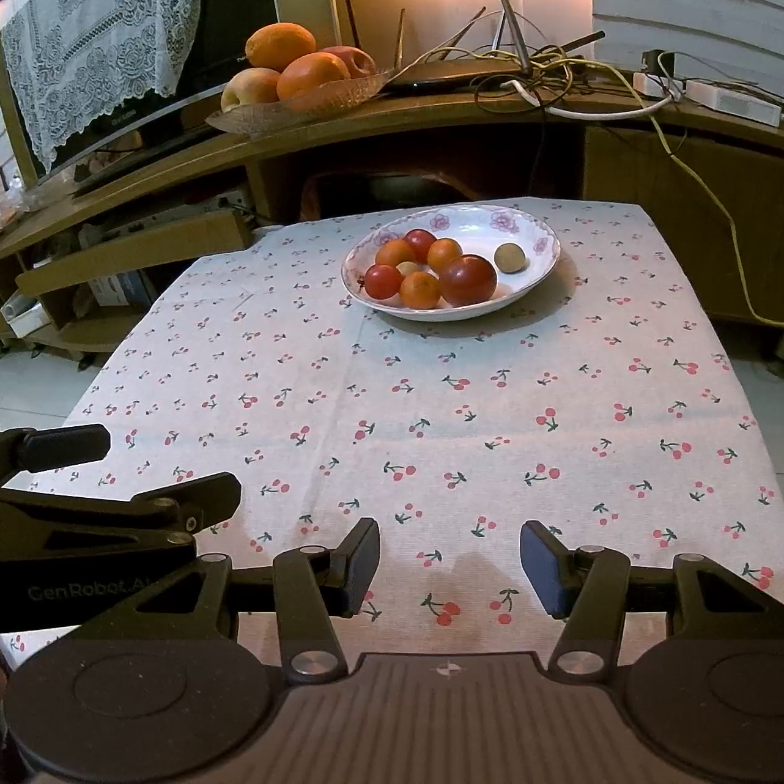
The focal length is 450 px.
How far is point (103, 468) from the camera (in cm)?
28.5
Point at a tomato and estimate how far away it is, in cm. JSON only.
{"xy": [381, 282], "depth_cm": 33.4}
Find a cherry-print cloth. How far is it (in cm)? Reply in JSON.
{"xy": [592, 410], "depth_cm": 26.8}
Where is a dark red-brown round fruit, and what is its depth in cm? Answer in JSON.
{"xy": [469, 280], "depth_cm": 31.8}
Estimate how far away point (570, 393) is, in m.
0.279
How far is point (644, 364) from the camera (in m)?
0.285
